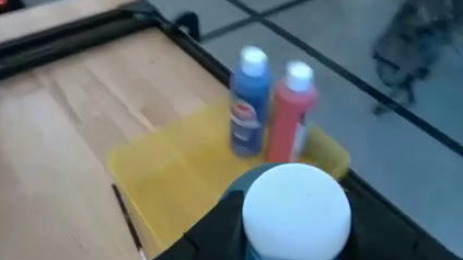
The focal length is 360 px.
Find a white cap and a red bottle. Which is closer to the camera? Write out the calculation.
White cap: pixel (293, 213), depth ≈ 8.8 cm
Red bottle: pixel (292, 108), depth ≈ 41.7 cm
Depths: 8.8 < 41.7
Answer: white cap
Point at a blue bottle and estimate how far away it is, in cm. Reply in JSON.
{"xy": [252, 100], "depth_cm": 43.6}
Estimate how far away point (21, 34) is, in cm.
65.7
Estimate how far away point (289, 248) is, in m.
0.08
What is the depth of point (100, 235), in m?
0.43
